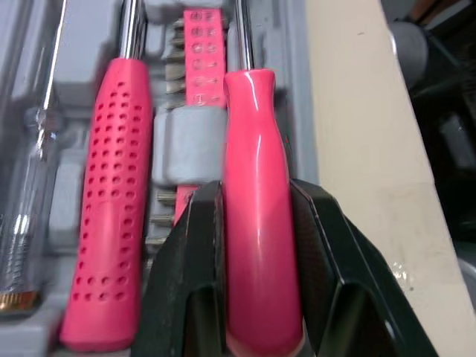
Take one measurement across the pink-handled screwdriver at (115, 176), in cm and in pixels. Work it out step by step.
Real size ≈ 2.1 cm
Edge pixels: (86, 172), (147, 181)
Apparent size = √((147 - 86)² + (181 - 172)²) = 62 px
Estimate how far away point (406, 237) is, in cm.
12.1
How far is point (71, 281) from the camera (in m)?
0.10
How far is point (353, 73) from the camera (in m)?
0.14
